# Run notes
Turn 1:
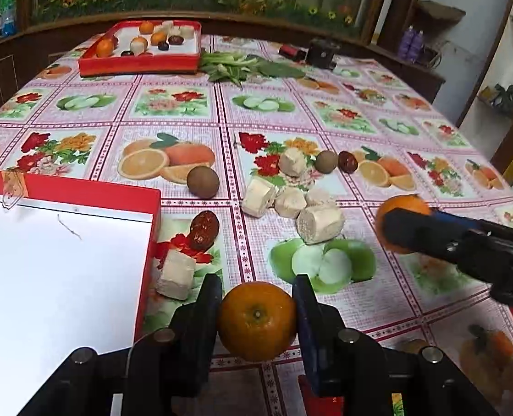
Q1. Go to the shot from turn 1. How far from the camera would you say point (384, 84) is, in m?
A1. 0.582 meters

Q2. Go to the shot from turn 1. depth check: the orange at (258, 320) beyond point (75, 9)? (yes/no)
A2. no

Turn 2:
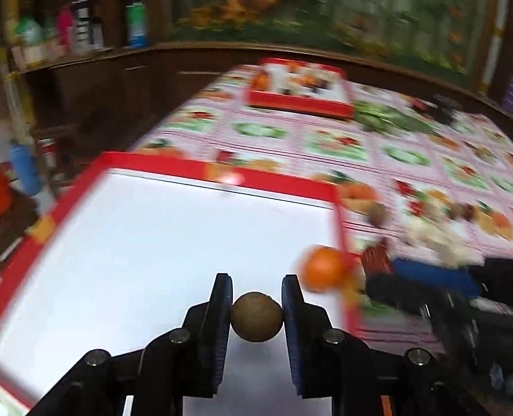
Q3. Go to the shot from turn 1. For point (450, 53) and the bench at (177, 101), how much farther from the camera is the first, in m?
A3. 0.953 meters

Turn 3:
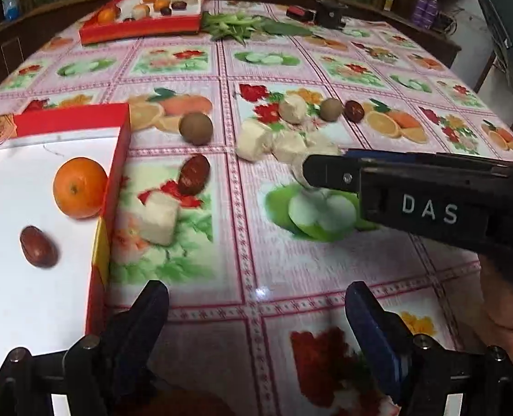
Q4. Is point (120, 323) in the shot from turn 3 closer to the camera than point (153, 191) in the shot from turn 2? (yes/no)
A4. yes

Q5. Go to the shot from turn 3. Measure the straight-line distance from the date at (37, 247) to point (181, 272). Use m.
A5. 0.081 meters

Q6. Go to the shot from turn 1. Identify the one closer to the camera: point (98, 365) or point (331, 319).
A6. point (98, 365)

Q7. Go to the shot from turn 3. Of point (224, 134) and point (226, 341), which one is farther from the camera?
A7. point (224, 134)

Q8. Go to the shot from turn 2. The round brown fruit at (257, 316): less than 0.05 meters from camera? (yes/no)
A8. no

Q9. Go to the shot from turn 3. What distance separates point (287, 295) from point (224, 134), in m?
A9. 0.137 meters

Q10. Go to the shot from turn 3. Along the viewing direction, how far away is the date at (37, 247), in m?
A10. 0.115 meters

